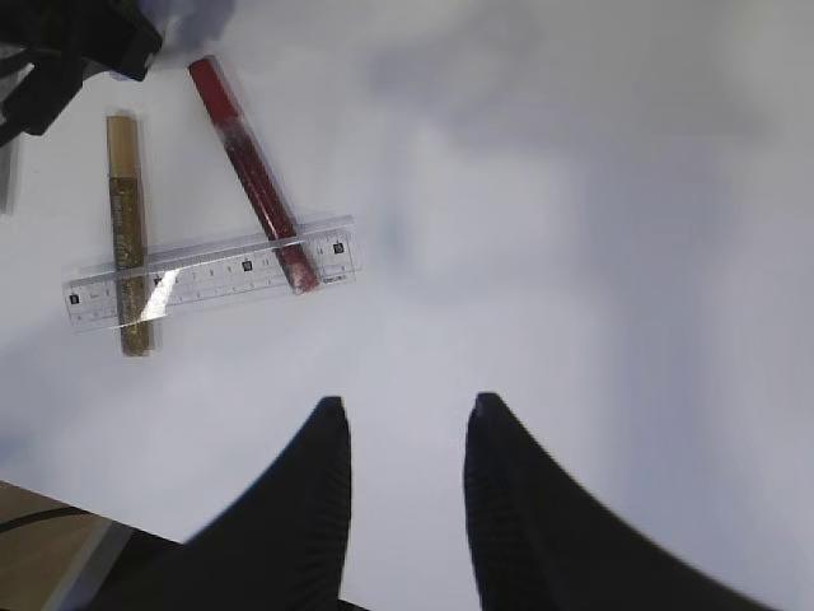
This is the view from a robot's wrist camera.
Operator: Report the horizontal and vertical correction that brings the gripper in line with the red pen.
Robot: left by 85 millimeters, up by 14 millimeters
